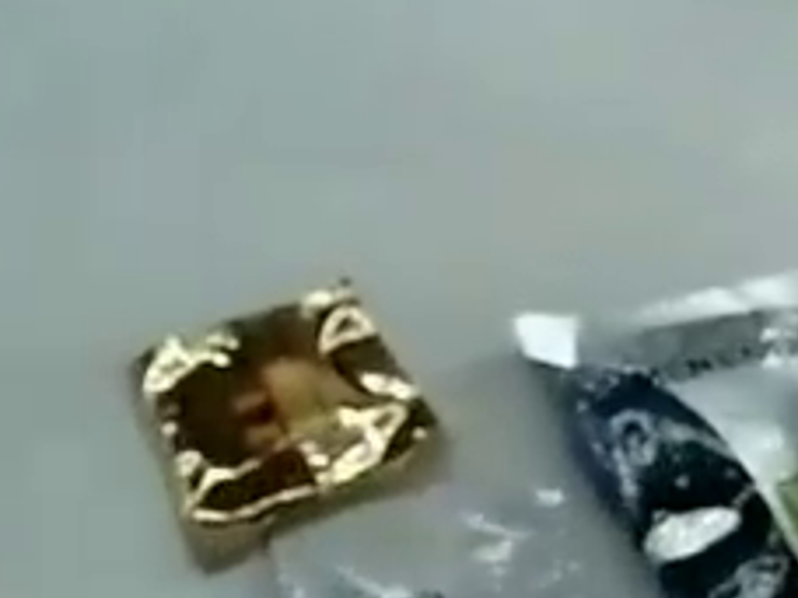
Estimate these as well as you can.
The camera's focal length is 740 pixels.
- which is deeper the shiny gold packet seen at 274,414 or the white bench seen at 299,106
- the white bench
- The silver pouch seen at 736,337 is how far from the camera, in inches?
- about 7.7 in
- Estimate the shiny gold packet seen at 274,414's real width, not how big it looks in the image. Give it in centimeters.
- about 6.1 cm
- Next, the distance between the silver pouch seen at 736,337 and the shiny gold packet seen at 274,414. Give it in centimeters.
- about 12.5 cm
